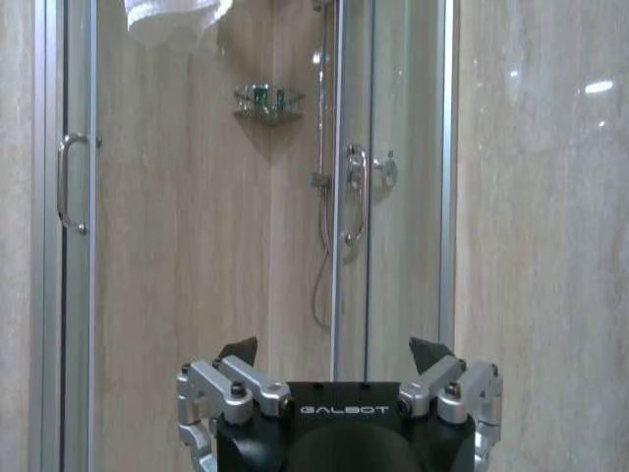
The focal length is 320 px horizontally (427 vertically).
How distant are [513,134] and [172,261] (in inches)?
44.01

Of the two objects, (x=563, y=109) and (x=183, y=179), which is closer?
(x=563, y=109)

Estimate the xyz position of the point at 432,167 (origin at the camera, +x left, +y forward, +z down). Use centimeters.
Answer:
(-32.3, 91.3, -15.4)

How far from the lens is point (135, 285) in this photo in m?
1.093

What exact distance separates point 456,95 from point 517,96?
13.9cm

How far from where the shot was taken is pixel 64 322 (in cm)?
85.9

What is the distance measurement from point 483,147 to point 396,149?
0.830 feet

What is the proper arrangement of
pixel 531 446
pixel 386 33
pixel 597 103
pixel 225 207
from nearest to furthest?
pixel 597 103 < pixel 531 446 < pixel 386 33 < pixel 225 207

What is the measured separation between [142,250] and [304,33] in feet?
2.950

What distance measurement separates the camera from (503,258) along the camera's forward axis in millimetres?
806

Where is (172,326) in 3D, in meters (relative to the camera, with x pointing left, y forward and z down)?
(0.544, 1.186, 0.242)

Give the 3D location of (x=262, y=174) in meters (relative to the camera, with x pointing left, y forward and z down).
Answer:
(0.251, 1.435, -0.219)

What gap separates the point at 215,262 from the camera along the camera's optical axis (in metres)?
1.296

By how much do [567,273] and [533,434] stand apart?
297mm

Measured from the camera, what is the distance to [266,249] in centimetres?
146.6

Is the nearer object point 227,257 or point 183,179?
point 183,179

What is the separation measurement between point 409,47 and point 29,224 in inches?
45.88

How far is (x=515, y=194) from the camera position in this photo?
79.0cm

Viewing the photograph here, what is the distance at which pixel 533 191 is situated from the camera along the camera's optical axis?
2.509 feet

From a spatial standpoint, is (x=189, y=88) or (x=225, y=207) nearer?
(x=189, y=88)

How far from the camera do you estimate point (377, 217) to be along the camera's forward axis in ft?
3.467

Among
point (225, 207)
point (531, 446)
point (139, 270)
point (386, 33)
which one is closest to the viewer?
point (531, 446)

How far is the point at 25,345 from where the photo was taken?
90.7cm
